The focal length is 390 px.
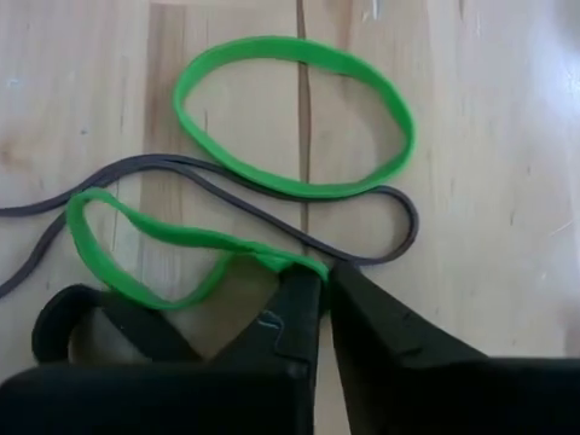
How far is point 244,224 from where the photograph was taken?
10.0cm

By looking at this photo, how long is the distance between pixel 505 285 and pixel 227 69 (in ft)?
0.315

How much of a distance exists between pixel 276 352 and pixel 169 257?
4.7 centimetres

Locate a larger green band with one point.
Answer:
(295,115)

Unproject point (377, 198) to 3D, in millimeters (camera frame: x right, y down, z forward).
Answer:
(23, -5, 106)

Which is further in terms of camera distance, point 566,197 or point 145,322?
point 566,197

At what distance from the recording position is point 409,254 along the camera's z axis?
105mm

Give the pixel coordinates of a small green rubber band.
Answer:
(138, 248)

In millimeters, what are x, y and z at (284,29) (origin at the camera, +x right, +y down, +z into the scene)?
(-2, -52, 108)

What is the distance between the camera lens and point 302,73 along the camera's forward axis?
0.351 feet

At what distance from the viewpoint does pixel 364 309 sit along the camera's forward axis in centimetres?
7.5

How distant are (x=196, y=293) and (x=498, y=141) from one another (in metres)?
0.094

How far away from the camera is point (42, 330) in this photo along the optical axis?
0.088 m

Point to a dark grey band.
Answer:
(392,224)

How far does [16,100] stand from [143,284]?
0.054m

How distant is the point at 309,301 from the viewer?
0.079 meters

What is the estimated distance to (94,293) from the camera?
0.303 feet

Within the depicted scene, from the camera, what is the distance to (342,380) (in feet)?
0.294

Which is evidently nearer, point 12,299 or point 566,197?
point 12,299
